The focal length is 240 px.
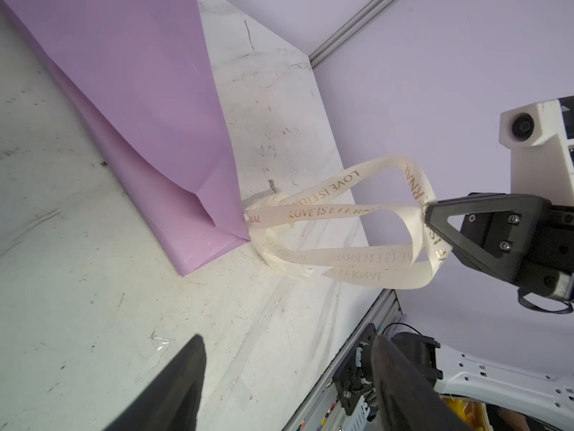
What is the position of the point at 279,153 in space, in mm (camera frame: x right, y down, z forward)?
(-15, -120, 500)

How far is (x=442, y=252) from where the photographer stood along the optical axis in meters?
0.204

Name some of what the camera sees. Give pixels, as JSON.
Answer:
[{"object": "cream ribbon", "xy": [325, 212]}]

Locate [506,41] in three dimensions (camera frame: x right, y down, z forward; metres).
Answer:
(0.494, -0.365, 0.529)

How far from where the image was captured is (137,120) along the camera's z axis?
0.238m

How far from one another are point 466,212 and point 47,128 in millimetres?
380

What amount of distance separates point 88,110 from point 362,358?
21.97 inches

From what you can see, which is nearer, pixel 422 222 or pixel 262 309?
pixel 422 222

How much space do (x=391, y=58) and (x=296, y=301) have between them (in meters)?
0.667

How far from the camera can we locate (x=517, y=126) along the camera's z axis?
20.2cm

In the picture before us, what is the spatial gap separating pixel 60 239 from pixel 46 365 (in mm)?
94

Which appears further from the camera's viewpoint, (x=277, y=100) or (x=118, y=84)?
(x=277, y=100)

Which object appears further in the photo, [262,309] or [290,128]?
[290,128]

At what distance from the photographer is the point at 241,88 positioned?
462 mm

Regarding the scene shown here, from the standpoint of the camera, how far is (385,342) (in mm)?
87

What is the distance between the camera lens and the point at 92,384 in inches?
8.27

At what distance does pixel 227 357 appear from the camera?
0.304 metres

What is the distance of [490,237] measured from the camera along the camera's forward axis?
0.200m
